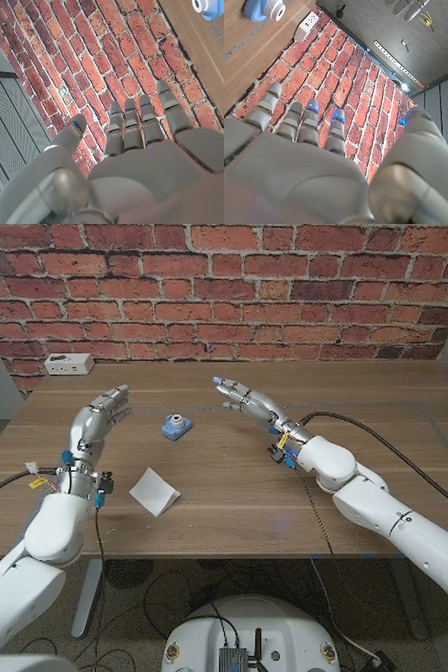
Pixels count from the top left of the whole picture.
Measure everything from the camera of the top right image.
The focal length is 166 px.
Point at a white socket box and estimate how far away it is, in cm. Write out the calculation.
Position in the image: (306, 21)
Opposite edges: (296, 40), (314, 14)
Span in pixels = √((314 − 296)² + (40 − 14)²) = 32 px
True span ≈ 14.6 cm
Distance from the camera = focal length × true span / span in pixels = 166 × 14.6 / 32 = 75.7 cm
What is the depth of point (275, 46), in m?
0.576
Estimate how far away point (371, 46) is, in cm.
205.1
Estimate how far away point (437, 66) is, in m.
1.920
